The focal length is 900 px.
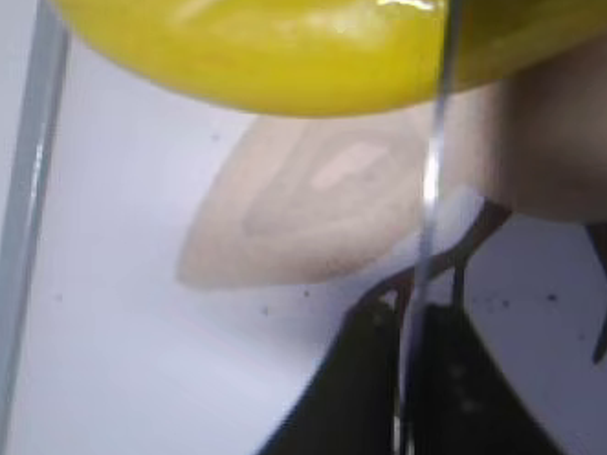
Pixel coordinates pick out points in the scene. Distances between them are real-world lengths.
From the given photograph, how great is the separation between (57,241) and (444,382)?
0.12 metres

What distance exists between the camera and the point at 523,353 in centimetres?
17.1

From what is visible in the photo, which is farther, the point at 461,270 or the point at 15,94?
the point at 15,94

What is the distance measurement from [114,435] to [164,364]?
1.9 centimetres

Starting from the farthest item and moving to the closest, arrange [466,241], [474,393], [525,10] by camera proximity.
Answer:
[466,241] > [525,10] > [474,393]

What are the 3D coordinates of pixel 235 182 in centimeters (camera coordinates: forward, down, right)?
(18.1, -0.9, -1.3)

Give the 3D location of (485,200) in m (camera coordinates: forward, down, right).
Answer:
(0.168, -0.005, 0.034)

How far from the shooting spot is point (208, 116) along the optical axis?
180 millimetres

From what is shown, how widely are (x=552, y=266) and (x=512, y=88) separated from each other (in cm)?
3.4

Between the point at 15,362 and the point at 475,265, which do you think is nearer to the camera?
the point at 475,265

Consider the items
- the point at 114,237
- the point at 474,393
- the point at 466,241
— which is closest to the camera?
the point at 474,393

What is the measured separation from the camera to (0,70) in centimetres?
19.7

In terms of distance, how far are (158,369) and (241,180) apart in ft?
0.14

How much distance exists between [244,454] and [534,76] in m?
0.10

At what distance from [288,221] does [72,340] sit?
54mm

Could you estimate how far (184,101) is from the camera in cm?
18.1

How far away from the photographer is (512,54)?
5.38 inches

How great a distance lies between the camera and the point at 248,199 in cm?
18.1

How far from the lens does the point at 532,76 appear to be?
0.529 feet

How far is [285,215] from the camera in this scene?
179mm

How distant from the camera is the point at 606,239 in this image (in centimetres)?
16.3

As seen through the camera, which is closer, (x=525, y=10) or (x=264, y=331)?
(x=525, y=10)

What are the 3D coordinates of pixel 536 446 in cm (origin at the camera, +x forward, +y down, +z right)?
(8.5, 2.0, 2.2)
